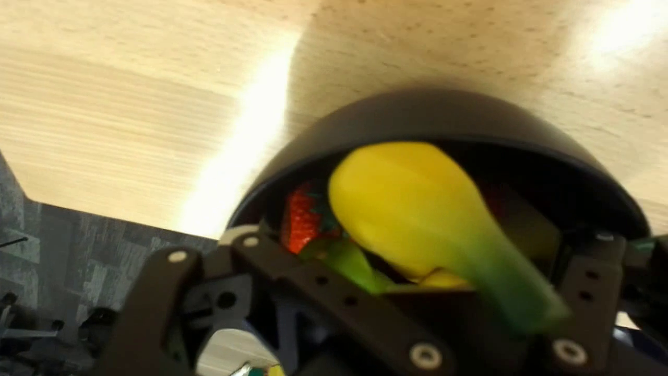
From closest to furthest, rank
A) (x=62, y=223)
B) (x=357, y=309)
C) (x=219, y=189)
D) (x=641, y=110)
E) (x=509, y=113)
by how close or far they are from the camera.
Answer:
(x=357, y=309), (x=509, y=113), (x=641, y=110), (x=219, y=189), (x=62, y=223)

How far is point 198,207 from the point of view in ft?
0.791

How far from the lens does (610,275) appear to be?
0.295ft

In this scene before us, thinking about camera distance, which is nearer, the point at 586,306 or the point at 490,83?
the point at 586,306

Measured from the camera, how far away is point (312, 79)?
0.172m

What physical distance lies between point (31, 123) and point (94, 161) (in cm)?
3.6

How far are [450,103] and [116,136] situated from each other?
0.180 meters

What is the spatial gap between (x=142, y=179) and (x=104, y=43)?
85 mm

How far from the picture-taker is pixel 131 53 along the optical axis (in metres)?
0.176

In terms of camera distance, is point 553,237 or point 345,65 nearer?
point 553,237

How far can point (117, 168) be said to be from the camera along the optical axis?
0.754ft

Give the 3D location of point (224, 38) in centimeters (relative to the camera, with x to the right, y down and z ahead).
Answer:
(-4.8, -6.5, 16.5)

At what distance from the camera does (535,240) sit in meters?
0.134

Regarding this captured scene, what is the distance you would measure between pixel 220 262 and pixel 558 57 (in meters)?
0.147

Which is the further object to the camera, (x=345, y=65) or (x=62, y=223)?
(x=62, y=223)

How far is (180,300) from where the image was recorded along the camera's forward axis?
3.63 inches

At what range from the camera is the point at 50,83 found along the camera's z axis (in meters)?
0.194

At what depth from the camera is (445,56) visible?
157 mm

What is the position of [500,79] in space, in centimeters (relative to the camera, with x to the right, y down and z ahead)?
(6.9, -4.6, 16.0)

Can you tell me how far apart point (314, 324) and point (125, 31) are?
0.515 ft

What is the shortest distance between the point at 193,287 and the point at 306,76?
0.108 m

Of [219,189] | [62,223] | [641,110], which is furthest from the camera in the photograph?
[62,223]

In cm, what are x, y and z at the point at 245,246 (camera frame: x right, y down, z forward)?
(-2.6, 1.6, 11.0)
